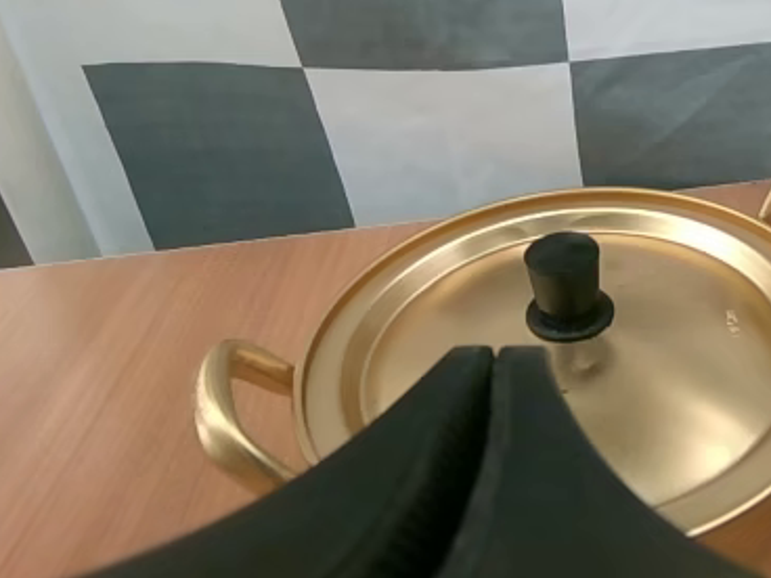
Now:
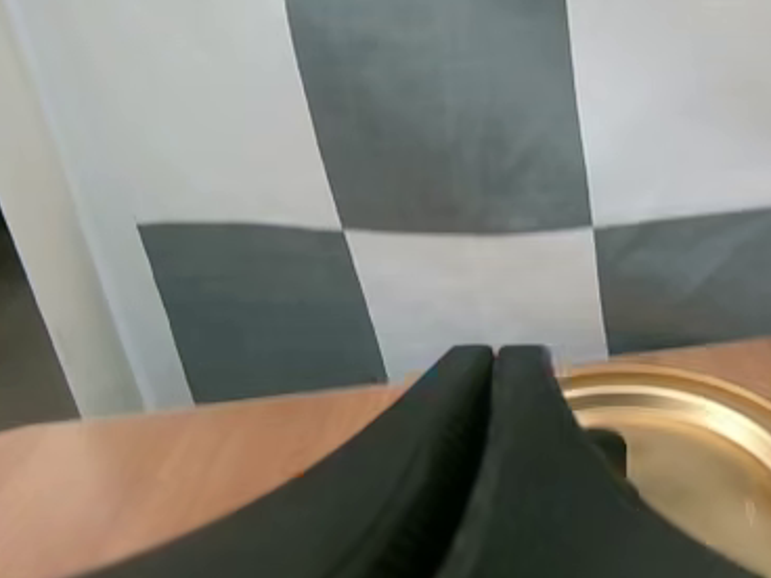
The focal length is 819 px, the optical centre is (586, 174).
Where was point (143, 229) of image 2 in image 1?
[89, 70]
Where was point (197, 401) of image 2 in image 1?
[158, 247]
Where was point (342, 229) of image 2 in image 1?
[301, 65]
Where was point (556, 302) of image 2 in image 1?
[530, 143]
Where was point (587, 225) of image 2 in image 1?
[563, 59]
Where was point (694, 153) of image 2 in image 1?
out of view
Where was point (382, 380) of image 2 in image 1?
[348, 225]
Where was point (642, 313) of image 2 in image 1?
[620, 154]
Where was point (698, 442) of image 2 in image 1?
[677, 260]
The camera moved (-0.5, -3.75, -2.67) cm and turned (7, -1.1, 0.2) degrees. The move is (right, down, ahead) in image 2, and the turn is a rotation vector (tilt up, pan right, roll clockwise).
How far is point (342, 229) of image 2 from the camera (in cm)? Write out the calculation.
Same point in image 1: (301, 65)
Lens distortion: small
Corrected for the turn = (301, 65) rotated by (-7, 1.1, -0.2) degrees = (321, 167)
Parallax in y = 167 - 229 = -62 px
Pixels from centre = 167 - 174 = -7 px
Depth = (focal length * move down - pixels from centre * move ahead) / parallax = (819 * (-3.75) - (-7) * (-2.67)) / (-62) = (-3071.25 - 18.69) / (-62) = -3089.94 / (-62) = 49.8 cm
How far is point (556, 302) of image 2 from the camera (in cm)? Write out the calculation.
Same point in image 1: (530, 143)
Lens distortion: small
Corrected for the turn = (530, 143) rotated by (-7, 1.1, -0.2) degrees = (546, 243)
Parallax in y = 243 - 302 = -59 px
Pixels from centre = 243 - 174 = 69 px
Depth = (focal length * move down - pixels from centre * move ahead) / parallax = (819 * (-3.75) - 69 * (-2.67)) / (-59) = (-3071.25 - (-184.23)) / (-59) = -2887.02 / (-59) = 48.9 cm
